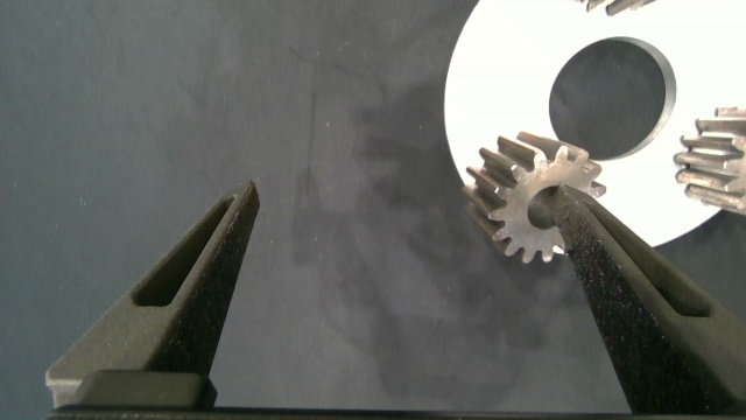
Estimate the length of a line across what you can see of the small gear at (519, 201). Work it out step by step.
True span ≈ 3.9 cm
Opposite edges: (492, 240), (562, 143)
Apparent span = √((562 - 492)² + (240 - 143)²) = 120 px
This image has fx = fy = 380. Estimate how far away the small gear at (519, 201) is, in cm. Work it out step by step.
Depth = focal length · true span / apparent span = 380 · 3.9 / 120 = 12.3 cm
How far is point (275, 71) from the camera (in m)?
0.176
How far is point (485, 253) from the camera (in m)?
0.188
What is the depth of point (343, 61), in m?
0.172
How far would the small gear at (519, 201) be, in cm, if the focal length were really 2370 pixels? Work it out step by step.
Depth = focal length · true span / apparent span = 2370 · 3.9 / 120 = 77.0 cm
